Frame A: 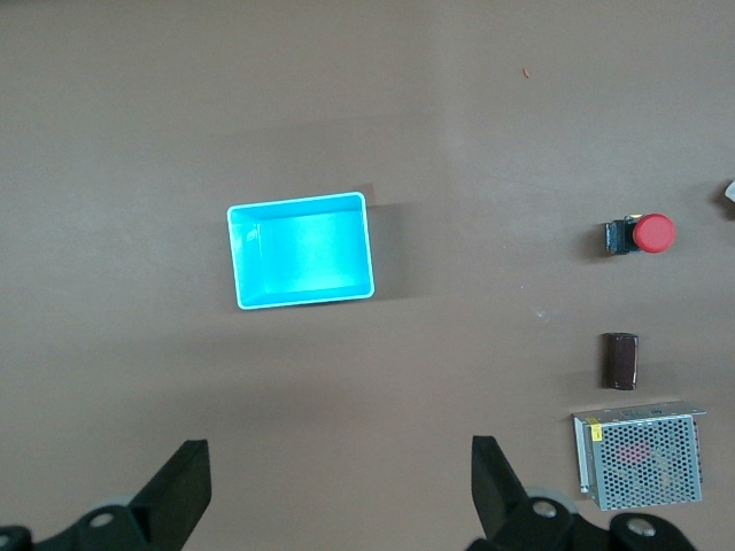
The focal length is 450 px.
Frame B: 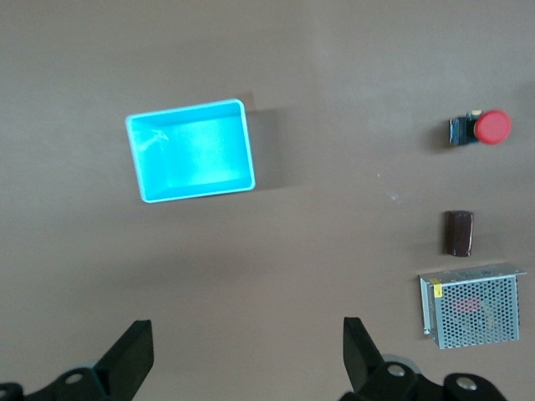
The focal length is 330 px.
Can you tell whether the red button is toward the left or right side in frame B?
Right

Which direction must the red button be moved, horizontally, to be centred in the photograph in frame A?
Left

